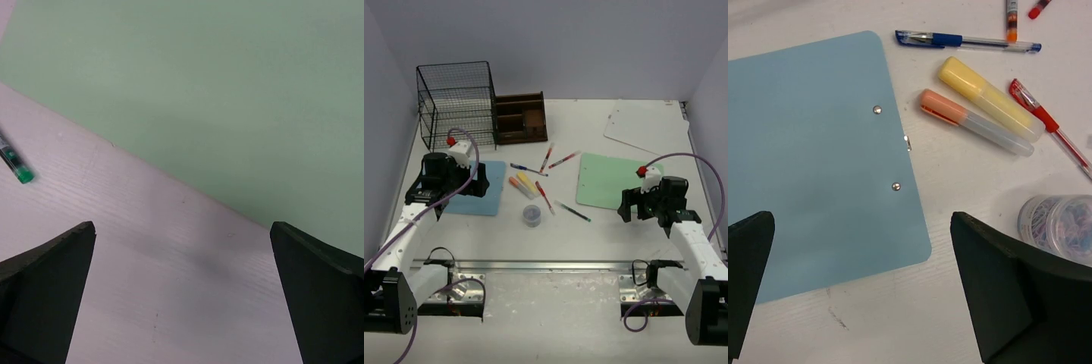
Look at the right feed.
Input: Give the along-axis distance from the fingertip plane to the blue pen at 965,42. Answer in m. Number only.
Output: 0.211
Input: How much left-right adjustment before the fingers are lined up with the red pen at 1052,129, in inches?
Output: 7.3 to the right
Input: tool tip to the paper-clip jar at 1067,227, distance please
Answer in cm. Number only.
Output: 19.6
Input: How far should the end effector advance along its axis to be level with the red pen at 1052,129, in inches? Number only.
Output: 5.8
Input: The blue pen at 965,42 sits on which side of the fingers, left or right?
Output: right
